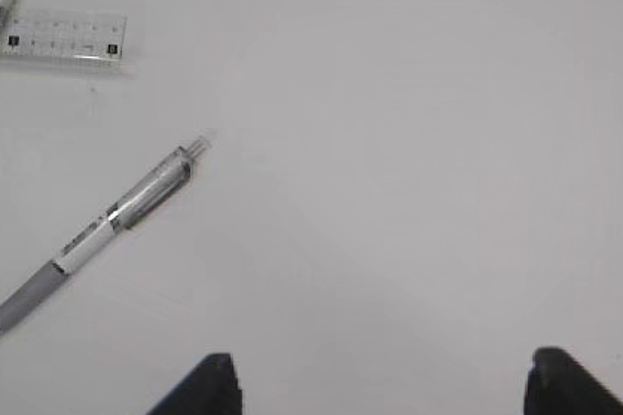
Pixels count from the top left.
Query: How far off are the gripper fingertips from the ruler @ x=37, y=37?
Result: It measures 34.0 centimetres.
